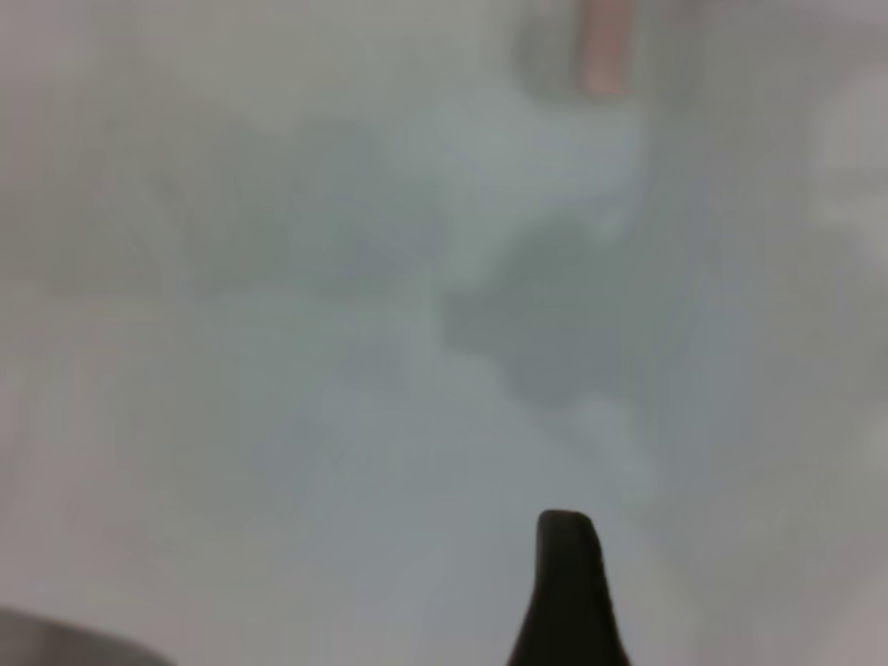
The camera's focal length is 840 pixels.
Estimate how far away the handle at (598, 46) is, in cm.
24.9
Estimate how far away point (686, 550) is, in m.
0.299
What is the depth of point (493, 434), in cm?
29.5
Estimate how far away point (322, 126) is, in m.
0.278
